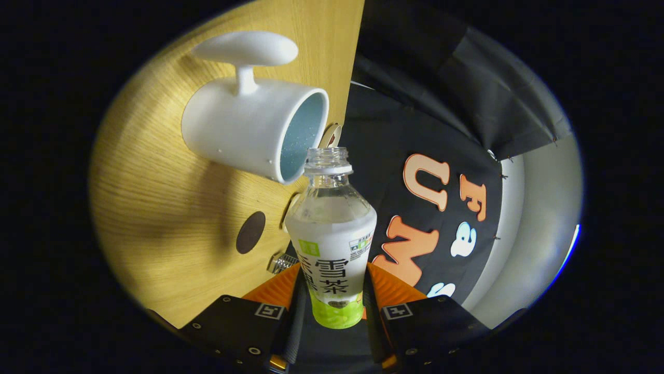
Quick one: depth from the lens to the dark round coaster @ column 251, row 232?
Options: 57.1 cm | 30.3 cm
30.3 cm
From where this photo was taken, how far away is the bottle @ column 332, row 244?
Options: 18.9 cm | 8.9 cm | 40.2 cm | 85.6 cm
8.9 cm
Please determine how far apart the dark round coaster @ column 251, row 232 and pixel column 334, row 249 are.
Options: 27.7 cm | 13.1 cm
27.7 cm
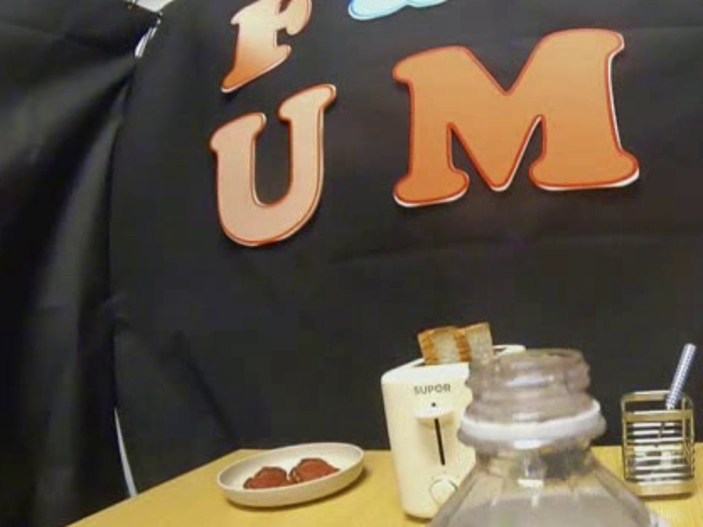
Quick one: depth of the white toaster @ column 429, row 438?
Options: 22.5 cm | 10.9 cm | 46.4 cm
46.4 cm
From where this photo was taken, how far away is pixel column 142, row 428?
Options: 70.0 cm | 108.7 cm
108.7 cm
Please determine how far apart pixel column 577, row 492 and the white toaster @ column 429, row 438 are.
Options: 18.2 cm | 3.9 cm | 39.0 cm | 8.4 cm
39.0 cm
